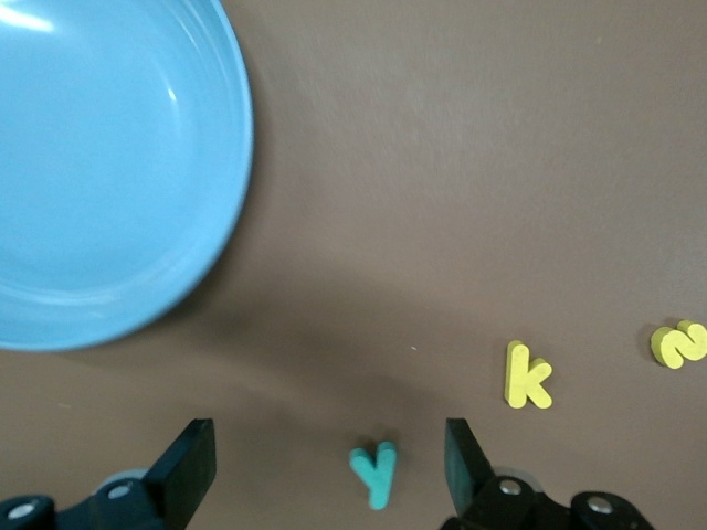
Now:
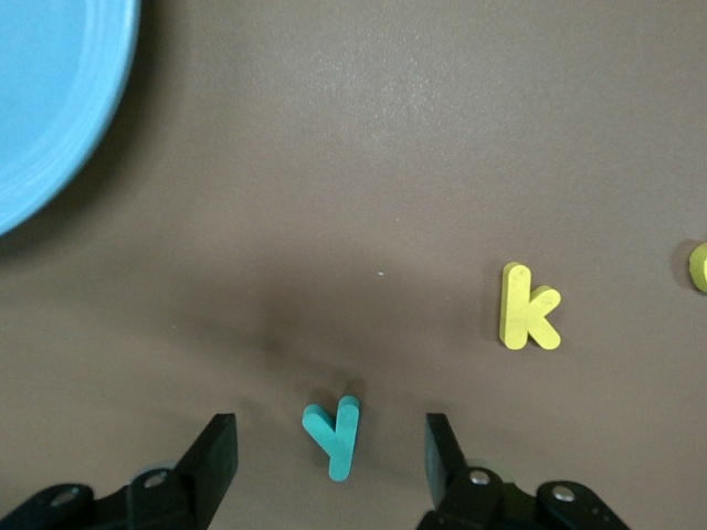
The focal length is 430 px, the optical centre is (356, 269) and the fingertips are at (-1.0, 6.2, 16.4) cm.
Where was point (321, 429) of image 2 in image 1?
[364, 468]
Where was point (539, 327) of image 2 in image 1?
[535, 391]
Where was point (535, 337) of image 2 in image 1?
[532, 399]
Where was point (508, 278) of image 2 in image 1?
[512, 354]
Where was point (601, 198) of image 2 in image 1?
[582, 292]
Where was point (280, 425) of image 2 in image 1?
[331, 465]
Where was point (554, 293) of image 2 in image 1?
[546, 365]
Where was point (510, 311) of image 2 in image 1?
[513, 379]
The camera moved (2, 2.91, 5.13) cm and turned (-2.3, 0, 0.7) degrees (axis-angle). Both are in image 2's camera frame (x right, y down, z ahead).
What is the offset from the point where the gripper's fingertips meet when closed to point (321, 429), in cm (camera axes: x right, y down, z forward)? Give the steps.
Match in image 1: (364, 468)
Lens distortion: small
With the camera's turn undone = (364, 468) rotated by (2.3, 0, -0.7) degrees = (366, 447)
Shift in x = 366 - 321 = 45 px
Pixels from centre = 366 - 356 = 10 px
Depth = (focal length * move right - pixels from centre * move ahead) / shift = (430 * 2 - 10 * 5.13) / 45 = (860 - 51.3) / 45 = 808.7 / 45 = 18.0 cm
Right of the camera = (x - centre x) * depth / focal length = (321 - 356) * 18.0 / 430 = -1.5 cm
Down from the camera = (y - centre y) * depth / focal length = (429 - 269) * 18.0 / 430 = 6.7 cm
Offset = (right, down, depth) - fingertips = (-1.5, 6.7, 18.0) - (-1.0, 6.2, 16.4) = (-0.5, 0.5, 1.6) cm
Between the fingers? no
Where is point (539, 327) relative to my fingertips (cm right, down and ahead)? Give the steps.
Match in image 1: (535, 391)
Lens distortion: small
With the camera's turn undone = (535, 391) rotated by (2.3, 0, -0.7) degrees = (535, 370)
Shift in y = 370 - 327 = 43 px
Pixels from centre = 370 - 269 = 101 px
Depth = (focal length * move down - pixels from centre * move ahead) / shift = (430 * 2.91 - 101 * 5.13) / 43 = (1251.3 - 518.13) / 43 = 733.17 / 43 = 17.1 cm
Right of the camera = (x - centre x) * depth / focal length = (539 - 356) * 17.1 / 430 = 7.3 cm
Down from the camera = (y - centre y) * depth / focal length = (327 - 269) * 17.1 / 430 = 2.3 cm
Offset = (right, down, depth) - fingertips = (7.3, 2.3, 17.1) - (-1.0, 6.2, 16.4) = (8.3, -3.9, 0.7) cm
Between the fingers? no
